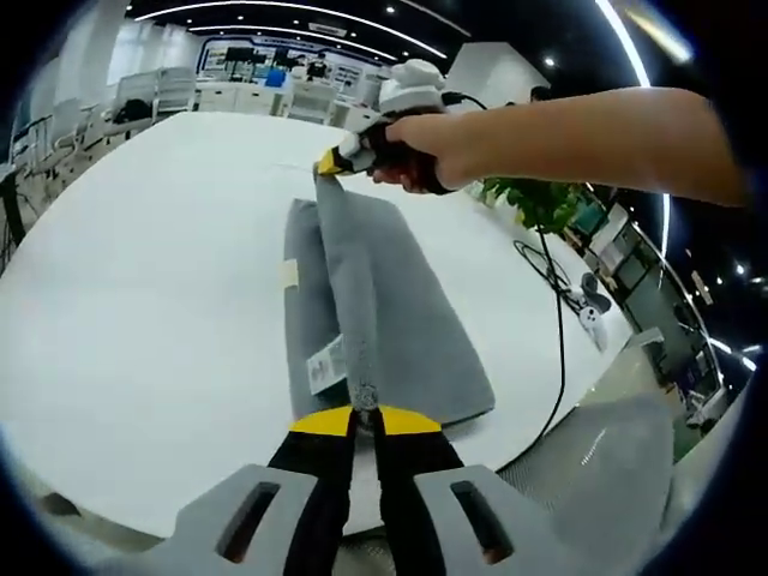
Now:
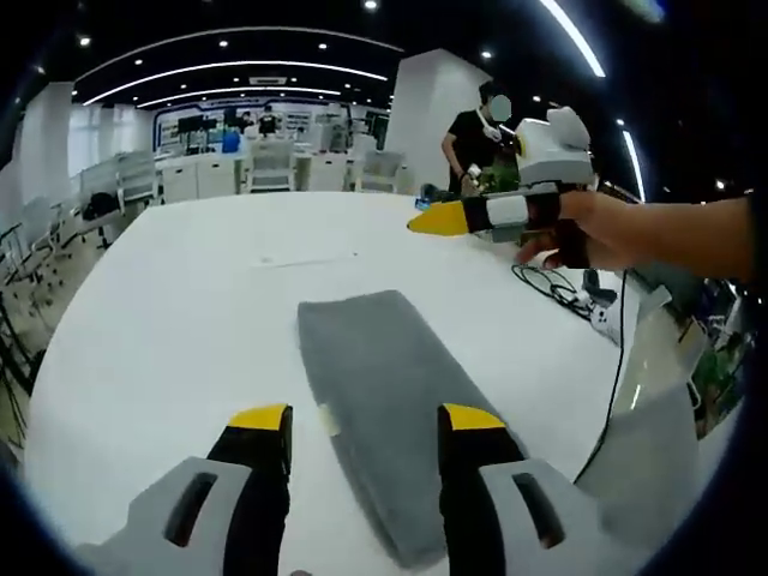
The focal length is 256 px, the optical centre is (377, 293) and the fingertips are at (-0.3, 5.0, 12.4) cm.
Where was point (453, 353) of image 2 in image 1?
[436, 274]
